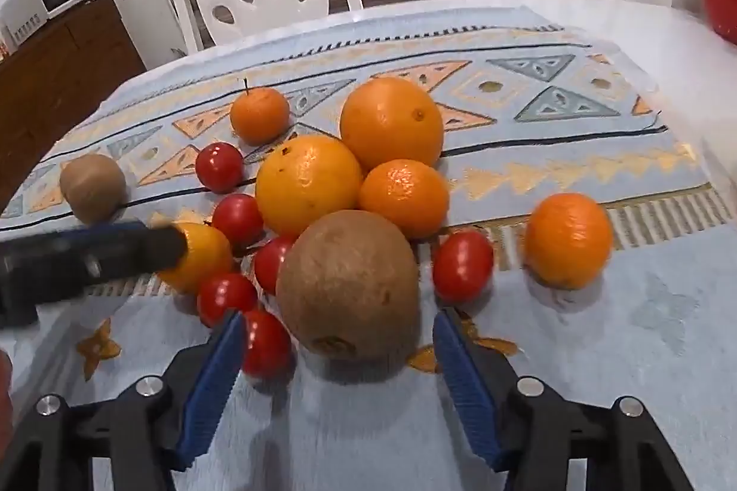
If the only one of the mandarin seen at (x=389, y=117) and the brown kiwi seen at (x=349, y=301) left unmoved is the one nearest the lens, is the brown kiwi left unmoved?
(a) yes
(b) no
a
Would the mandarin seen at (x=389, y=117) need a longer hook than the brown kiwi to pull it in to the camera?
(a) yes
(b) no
a
